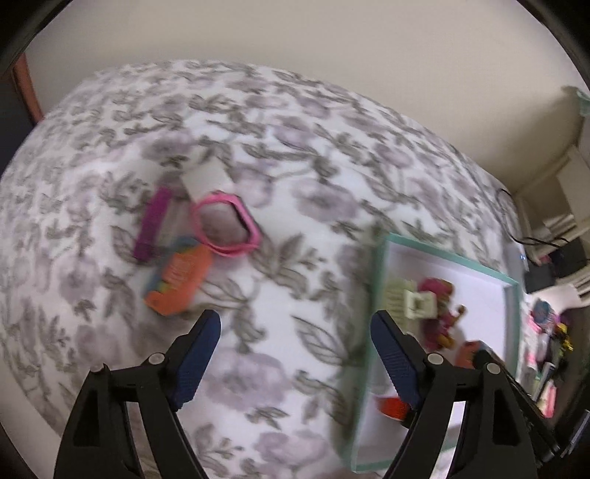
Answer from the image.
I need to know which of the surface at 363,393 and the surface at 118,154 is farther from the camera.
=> The surface at 118,154
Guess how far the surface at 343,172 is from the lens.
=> ~25.5 cm
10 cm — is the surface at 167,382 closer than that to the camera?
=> Yes
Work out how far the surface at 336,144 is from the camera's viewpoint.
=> ~26.9 cm
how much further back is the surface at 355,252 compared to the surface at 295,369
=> ~4.7 cm
